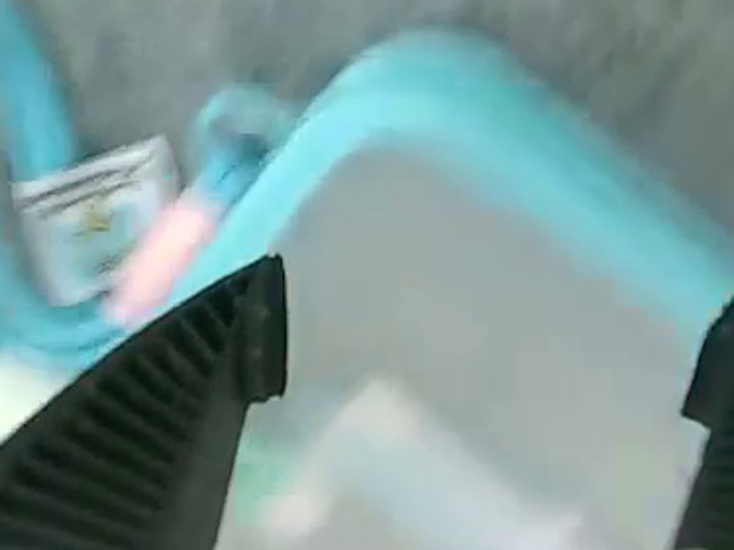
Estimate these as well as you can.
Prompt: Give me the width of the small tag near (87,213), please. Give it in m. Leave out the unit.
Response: 0.031

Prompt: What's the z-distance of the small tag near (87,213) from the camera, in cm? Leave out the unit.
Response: 18.4

